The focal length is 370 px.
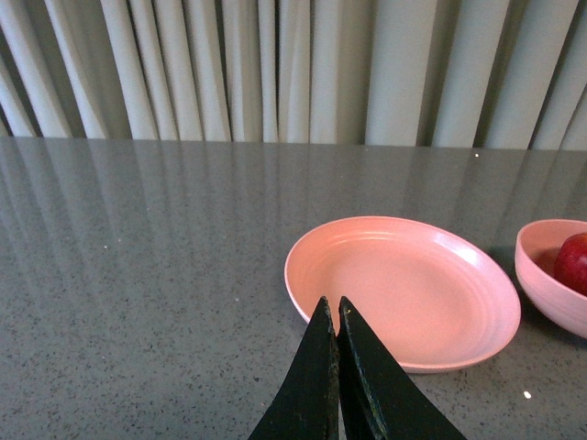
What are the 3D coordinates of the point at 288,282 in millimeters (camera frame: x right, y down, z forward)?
(-4, 47, 302)

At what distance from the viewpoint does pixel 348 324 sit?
0.277 feet

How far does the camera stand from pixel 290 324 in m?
0.30

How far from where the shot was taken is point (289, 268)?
0.32 meters

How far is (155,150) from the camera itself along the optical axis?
0.65 m

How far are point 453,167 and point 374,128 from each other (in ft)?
0.55

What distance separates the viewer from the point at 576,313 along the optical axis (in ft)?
0.85

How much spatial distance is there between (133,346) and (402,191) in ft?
1.32

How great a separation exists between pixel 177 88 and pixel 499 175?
1.843ft

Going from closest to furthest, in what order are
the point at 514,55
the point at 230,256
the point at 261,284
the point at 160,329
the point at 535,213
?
the point at 160,329, the point at 261,284, the point at 230,256, the point at 535,213, the point at 514,55

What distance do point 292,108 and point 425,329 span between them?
1.571 ft

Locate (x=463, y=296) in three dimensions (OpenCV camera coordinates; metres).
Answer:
(0.152, 0.063, 0.324)

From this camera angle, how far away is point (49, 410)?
0.771 ft

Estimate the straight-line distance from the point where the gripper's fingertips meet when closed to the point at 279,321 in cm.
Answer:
21.3

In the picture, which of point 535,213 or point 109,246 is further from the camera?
point 535,213

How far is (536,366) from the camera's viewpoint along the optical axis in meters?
0.27

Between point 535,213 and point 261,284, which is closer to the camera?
point 261,284

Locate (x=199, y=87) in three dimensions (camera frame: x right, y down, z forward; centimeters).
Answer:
(-16.5, -24.3, 64.2)

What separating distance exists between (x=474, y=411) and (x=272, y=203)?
32.5cm

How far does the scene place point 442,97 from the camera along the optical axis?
0.68 meters

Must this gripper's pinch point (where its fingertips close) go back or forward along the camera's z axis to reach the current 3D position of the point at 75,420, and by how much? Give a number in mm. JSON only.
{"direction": "forward", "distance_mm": 128}

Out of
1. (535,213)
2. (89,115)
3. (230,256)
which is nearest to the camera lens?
(230,256)

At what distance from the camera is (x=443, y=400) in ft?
0.81

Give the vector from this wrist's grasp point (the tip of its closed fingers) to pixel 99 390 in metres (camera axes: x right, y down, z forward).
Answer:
(-0.141, 0.091, 0.146)

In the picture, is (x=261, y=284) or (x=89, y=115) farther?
(x=89, y=115)

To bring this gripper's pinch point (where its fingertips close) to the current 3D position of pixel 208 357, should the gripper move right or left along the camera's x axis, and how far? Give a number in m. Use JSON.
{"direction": "left", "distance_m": 0.072}

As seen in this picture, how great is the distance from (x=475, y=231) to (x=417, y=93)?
1.064 ft
